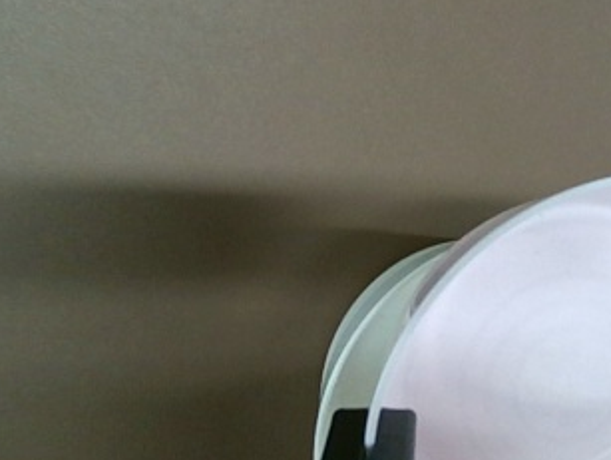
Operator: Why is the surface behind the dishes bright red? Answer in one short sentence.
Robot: The surface behind the dishes is brownish, not bright red.
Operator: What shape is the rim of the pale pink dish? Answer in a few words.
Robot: Round and curved
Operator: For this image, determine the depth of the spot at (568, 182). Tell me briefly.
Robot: Somewhere near 264 millimeters.
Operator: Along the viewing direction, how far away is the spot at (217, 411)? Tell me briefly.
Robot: 255 millimeters or so.
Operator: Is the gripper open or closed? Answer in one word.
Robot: Closed
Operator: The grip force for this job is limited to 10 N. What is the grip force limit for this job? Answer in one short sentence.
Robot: The grip force limit is 10 N.
